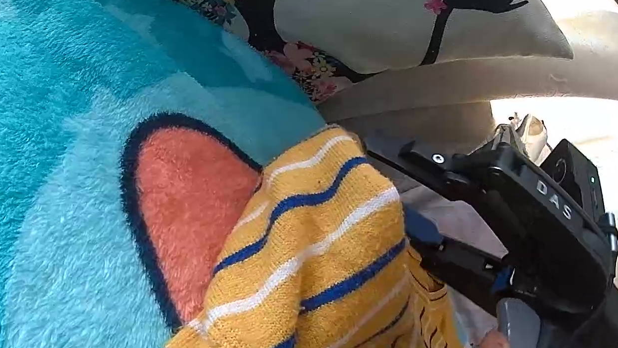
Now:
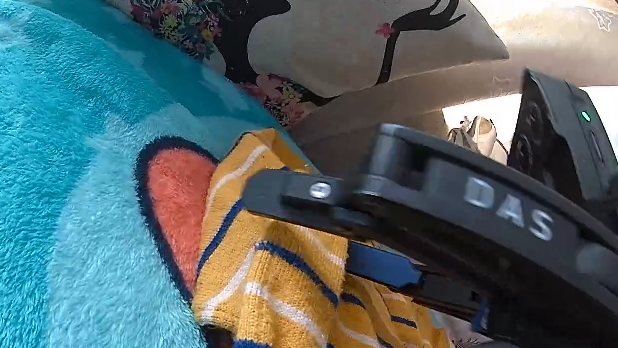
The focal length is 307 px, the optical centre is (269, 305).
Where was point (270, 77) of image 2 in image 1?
[299, 46]
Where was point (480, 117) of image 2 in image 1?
[531, 117]
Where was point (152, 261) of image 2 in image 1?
[130, 269]
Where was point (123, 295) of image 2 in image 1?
[90, 314]
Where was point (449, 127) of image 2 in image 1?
[496, 122]
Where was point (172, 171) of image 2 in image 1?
[169, 154]
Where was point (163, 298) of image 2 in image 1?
[137, 316]
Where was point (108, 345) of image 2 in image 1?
out of view
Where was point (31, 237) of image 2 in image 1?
out of view
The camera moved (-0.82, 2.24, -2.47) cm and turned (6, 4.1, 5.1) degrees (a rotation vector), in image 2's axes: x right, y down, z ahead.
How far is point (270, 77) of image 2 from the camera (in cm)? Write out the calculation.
In image 1: (299, 46)
Lens distortion: too large to triangulate
Estimated depth ≈ 22.9 cm
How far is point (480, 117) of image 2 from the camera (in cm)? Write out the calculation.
In image 1: (531, 117)
Lens distortion: too large to triangulate
Estimated depth ≈ 23.3 cm
